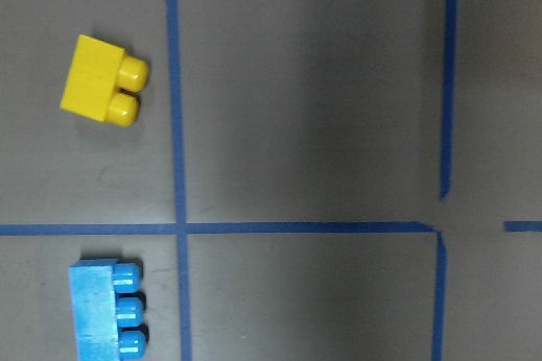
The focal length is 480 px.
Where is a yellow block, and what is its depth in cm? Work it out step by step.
Position in the image: (102, 71)
Edges: (95, 119), (116, 46)
Span in pixels = sqrt((116 - 95)**2 + (119 - 46)**2) = 76 px
Real span ~ 6.0 cm
Depth = focal length * real span / span in pixels = 480 * 6.0 / 76 = 37.9 cm
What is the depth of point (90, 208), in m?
0.44
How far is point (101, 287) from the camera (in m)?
0.42
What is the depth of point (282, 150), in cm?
43.5
